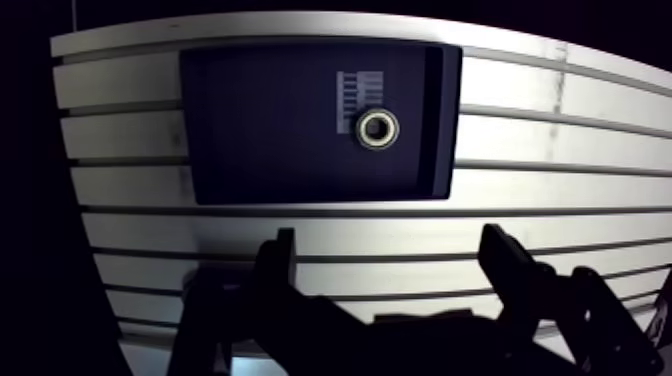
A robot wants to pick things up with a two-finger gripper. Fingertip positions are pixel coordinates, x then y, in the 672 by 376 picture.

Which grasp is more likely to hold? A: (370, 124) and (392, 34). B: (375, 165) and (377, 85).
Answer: B

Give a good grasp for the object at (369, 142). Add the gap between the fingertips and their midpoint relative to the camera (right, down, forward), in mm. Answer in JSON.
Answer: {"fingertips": [[346, 142], [405, 110]], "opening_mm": 55, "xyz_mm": [43, -53, 303]}

